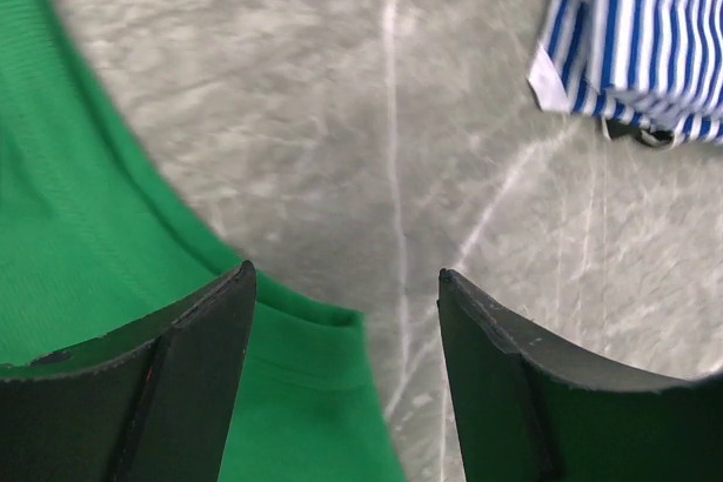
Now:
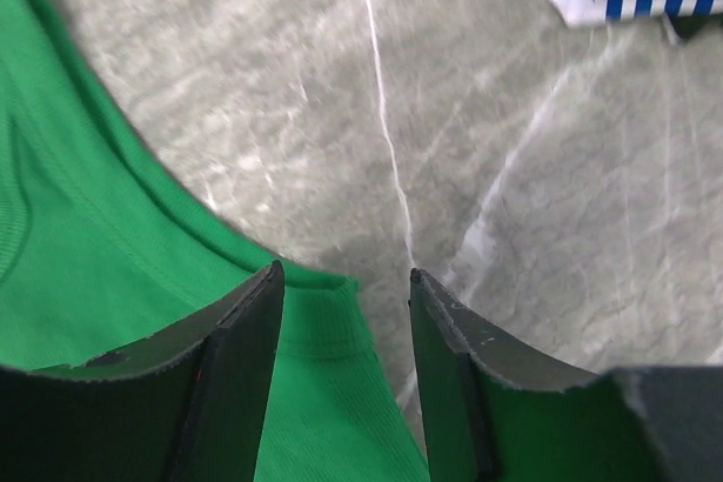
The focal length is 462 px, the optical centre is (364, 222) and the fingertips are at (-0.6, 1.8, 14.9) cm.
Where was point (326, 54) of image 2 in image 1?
[347, 92]
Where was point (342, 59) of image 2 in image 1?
[362, 100]
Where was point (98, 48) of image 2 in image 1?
[92, 32]
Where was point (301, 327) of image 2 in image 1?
[309, 358]
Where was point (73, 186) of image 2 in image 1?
[64, 198]
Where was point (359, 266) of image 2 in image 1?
[359, 299]
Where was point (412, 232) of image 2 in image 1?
[406, 270]
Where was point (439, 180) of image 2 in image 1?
[432, 225]
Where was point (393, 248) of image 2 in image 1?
[389, 284]
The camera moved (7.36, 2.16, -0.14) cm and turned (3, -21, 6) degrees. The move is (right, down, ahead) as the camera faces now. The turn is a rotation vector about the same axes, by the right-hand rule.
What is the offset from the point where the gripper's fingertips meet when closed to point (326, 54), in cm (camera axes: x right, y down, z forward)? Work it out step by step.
Match in image 1: (347, 92)
Lens distortion: small
With the camera's turn undone = (347, 92) rotated by (-3, 21, -6) degrees = (508, 106)
Parallax in x = 508 − 326 = 182 px
Pixels from centre = 508 − 364 = 144 px
Depth = (focal length × move right − pixels from centre × move ahead) ÷ parallax = (462 × 7.36 − 144 × (-0.14)) ÷ 182 = (3400.32 − (-20.16)) ÷ 182 = 3420.48 ÷ 182 = 18.8 cm
Right of the camera = (x − centre x) × depth ÷ focal length = (326 − 364) × 18.8 ÷ 462 = -1.5 cm
Down from the camera = (y − centre y) × depth ÷ focal length = (54 − 222) × 18.8 ÷ 462 = -6.8 cm
Offset = (right, down, depth) − fingertips = (-1.5, -6.8, 18.8) − (-0.6, 1.8, 14.9) = (-0.9, -8.6, 3.9) cm
Would closing now pinch that exact spot? no
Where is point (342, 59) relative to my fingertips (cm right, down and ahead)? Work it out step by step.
Match in image 1: (362, 100)
Lens distortion: small
With the camera's turn undone = (362, 100) rotated by (-3, 21, -6) degrees = (525, 111)
Parallax in x = 525 − 342 = 183 px
Pixels from centre = 525 − 364 = 161 px
Depth = (focal length × move right − pixels from centre × move ahead) ÷ parallax = (462 × 7.36 − 161 × (-0.14)) ÷ 183 = (3400.32 − (-22.54)) ÷ 183 = 3422.86 ÷ 183 = 18.7 cm
Right of the camera = (x − centre x) × depth ÷ focal length = (342 − 364) × 18.7 ÷ 462 = -0.9 cm
Down from the camera = (y − centre y) × depth ÷ focal length = (59 − 222) × 18.7 ÷ 462 = -6.6 cm
Offset = (right, down, depth) − fingertips = (-0.9, -6.6, 18.7) − (-0.6, 1.8, 14.9) = (-0.3, -8.4, 3.8) cm
Would closing now pinch that exact spot? no
